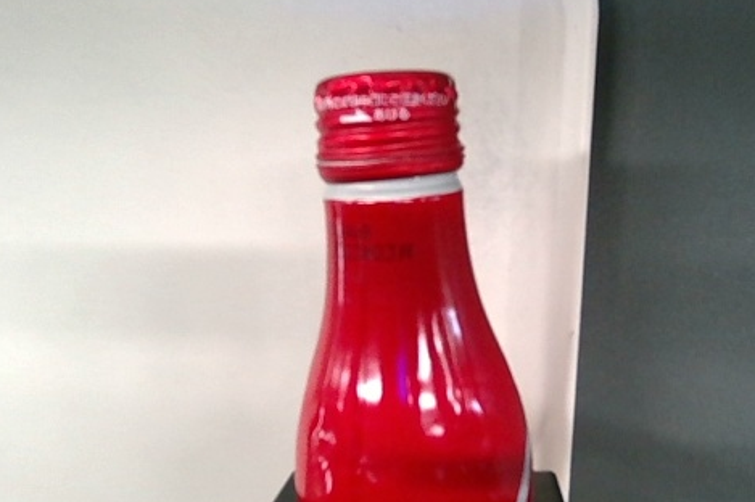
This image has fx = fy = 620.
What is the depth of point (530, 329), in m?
0.213
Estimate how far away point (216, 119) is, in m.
0.223
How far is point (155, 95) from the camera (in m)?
0.226
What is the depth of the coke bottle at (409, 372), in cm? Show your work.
True size ~ 3.8 cm
Endpoints: (311, 372), (509, 372)
Apparent size = 509 - 311 = 198 px
Depth = focal length * true size / apparent size = 620 * 3.8 / 198 = 11.9 cm
